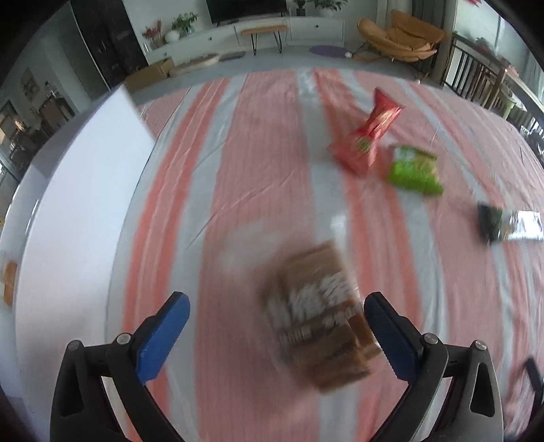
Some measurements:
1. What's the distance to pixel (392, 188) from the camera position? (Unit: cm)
About 16.6 centimetres.
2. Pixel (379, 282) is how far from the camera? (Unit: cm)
About 13.4 centimetres.
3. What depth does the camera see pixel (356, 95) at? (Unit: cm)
About 23.6 centimetres.
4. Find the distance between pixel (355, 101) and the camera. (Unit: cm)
About 22.8 centimetres.
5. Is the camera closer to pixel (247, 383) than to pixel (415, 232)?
Yes.
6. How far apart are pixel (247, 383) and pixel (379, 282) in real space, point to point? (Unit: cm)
About 11.6 centimetres.
